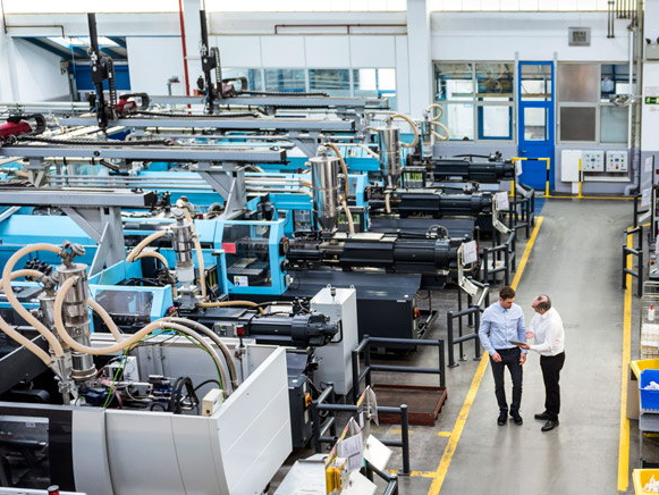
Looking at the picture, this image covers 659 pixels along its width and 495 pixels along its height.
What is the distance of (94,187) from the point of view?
8.69 meters

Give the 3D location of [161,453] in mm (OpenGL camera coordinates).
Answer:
(-1012, -1243, -5763)

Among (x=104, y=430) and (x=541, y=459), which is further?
(x=541, y=459)

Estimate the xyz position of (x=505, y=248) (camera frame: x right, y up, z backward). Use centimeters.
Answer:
(233, -1, -1248)

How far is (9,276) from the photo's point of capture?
18.4 feet

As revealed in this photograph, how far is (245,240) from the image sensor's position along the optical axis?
10.5m

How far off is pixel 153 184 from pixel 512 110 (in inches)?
321

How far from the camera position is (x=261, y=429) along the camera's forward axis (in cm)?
634

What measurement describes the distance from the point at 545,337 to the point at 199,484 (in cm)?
367

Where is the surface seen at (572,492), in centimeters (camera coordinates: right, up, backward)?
(192, -194, -742)

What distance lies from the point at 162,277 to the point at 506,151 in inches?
416

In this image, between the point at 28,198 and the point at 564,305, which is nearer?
the point at 28,198

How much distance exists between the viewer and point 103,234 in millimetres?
8604

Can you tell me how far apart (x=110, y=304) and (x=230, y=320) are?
1203mm

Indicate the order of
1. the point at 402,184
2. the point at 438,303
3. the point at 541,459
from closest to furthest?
1. the point at 541,459
2. the point at 438,303
3. the point at 402,184

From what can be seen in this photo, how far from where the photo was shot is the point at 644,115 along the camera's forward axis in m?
17.1

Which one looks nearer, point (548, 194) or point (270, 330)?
point (270, 330)

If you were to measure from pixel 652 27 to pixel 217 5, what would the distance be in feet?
28.6

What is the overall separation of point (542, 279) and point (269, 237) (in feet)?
14.4

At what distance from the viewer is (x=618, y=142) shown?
59.6 ft

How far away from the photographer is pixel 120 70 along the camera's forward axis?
22107 millimetres

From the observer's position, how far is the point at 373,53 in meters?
18.9

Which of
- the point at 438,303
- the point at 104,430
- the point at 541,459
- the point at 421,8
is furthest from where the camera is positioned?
the point at 421,8
